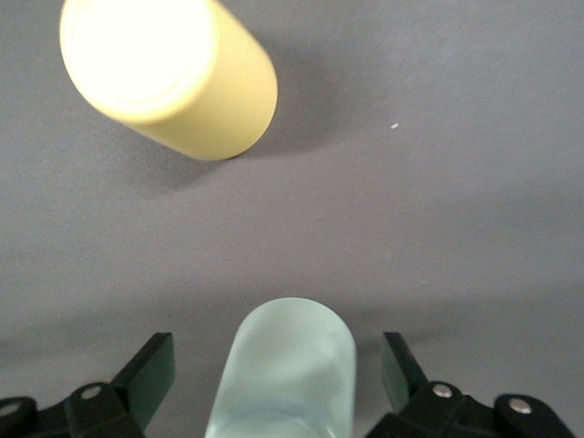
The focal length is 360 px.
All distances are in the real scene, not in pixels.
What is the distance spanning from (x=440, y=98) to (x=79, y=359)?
272mm

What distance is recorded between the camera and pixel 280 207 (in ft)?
0.683

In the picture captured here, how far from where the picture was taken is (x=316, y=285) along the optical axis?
212mm

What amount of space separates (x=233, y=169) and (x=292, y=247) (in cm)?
5.7

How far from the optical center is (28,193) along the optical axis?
0.712 feet

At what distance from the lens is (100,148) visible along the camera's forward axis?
211 mm

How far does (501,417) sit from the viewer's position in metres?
0.093

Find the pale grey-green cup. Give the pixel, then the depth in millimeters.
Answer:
(284, 366), 152 millimeters

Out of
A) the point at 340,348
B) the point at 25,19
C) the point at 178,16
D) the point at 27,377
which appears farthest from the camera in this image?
the point at 27,377

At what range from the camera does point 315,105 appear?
20.0cm

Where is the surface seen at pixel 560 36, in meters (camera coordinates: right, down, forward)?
(0.143, -0.098, 0.187)

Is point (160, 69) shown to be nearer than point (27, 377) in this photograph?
Yes

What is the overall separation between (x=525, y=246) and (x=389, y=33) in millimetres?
143

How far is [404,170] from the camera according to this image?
0.659ft

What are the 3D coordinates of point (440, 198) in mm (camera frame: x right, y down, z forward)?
(85, -12, 201)

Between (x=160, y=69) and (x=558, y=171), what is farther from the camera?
(x=558, y=171)

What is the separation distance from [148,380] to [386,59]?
7.56 inches

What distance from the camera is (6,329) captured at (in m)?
0.228

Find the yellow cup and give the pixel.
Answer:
(172, 72)
